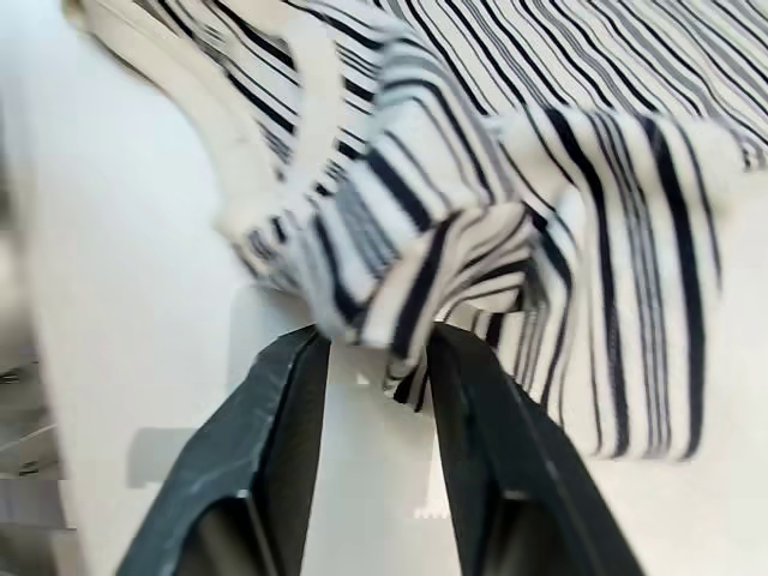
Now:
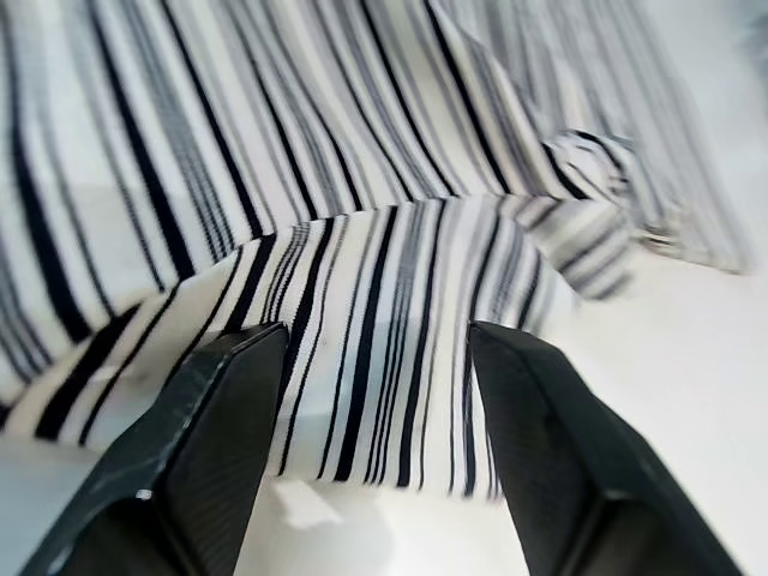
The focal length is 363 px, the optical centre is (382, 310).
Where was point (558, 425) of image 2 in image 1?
on the gripper
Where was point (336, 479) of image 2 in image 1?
moved
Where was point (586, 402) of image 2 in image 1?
on the gripper
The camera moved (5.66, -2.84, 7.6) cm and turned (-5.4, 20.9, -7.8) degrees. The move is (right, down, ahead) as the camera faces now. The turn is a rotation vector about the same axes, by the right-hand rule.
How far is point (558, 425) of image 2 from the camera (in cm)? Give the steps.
Match in image 1: it moves with the camera, so can't triangulate
Depth by eye ≈ 5.9 cm
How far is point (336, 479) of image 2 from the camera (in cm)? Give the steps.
Match in image 1: it moved, so can't triangulate
Depth by eye ≈ 10.6 cm
